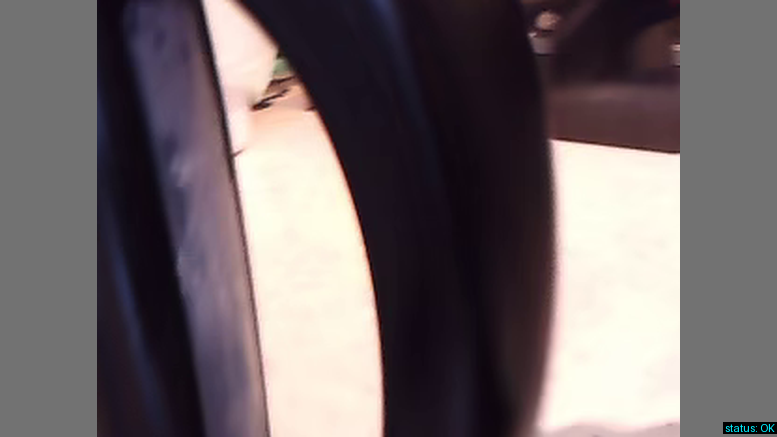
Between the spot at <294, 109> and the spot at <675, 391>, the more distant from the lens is the spot at <294, 109>.
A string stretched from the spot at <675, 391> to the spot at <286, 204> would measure 12.9 inches.
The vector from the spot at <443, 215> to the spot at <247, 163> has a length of 24.4 inches.
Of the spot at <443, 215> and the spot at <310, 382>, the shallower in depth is the spot at <443, 215>.
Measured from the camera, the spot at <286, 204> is 24.4 inches away.
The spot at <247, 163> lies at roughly 28.3 inches from the camera.
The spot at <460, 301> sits 4.5 inches from the camera.
